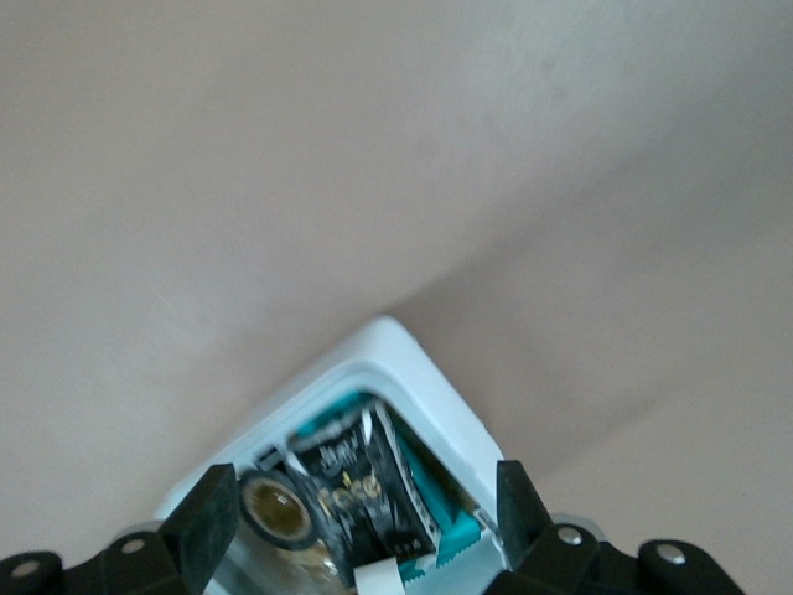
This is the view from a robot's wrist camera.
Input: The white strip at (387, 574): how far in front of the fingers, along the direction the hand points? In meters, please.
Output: That'd be 0.061 m.
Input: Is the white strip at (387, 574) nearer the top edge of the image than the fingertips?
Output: No.
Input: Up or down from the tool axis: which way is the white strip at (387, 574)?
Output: For pointing at the white strip at (387, 574), the required vertical shift in the tool frame is down.
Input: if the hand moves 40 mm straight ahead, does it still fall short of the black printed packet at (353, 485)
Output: Yes.
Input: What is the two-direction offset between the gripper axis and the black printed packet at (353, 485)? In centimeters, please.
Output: Move the gripper 1.1 cm left and 3.7 cm down.
